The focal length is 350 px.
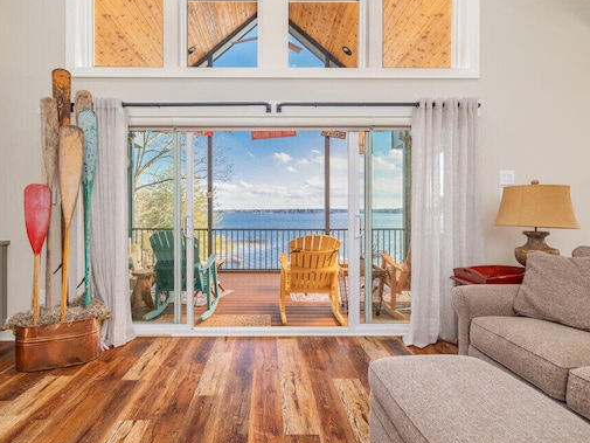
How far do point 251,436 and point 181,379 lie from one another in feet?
2.66

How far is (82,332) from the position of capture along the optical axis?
100 inches

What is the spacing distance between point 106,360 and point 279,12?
3359 mm

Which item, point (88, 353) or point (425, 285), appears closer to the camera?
point (88, 353)

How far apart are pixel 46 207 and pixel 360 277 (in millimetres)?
2703

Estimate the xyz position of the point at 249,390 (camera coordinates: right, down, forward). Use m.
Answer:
(-0.30, 1.09, 2.24)

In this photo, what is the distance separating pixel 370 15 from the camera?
3275 millimetres

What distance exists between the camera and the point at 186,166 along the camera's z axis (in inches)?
126

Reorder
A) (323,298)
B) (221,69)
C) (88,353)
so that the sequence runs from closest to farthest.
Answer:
(88,353) → (221,69) → (323,298)

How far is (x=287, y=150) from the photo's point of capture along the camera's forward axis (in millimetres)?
8020

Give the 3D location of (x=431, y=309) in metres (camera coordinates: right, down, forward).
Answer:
(1.18, 0.76, 3.14)

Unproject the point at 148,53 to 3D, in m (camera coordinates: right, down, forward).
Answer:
(-1.37, -1.58, 3.17)

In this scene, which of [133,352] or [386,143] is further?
[386,143]

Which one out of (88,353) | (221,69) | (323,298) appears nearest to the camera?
(88,353)

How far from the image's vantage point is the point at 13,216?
299 centimetres

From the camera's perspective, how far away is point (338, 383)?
2.37 meters

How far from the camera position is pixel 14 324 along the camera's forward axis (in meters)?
2.41

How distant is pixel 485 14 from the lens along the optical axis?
3.30m

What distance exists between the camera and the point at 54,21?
9.81 ft

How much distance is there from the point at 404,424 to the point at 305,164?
7033 millimetres

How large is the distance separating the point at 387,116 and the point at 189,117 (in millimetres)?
1768

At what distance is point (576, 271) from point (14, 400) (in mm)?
3460

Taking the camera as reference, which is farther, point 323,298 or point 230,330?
point 323,298
